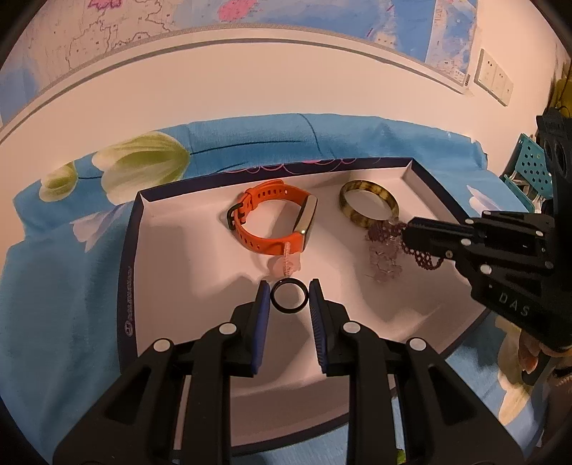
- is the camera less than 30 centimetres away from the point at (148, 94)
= yes
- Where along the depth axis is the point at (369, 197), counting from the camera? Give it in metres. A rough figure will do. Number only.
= 0.21
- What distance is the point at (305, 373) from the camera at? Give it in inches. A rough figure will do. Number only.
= 4
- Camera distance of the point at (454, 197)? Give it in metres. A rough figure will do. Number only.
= 0.24
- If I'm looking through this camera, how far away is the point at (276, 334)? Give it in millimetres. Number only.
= 122
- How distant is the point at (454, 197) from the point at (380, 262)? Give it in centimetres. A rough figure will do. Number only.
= 19
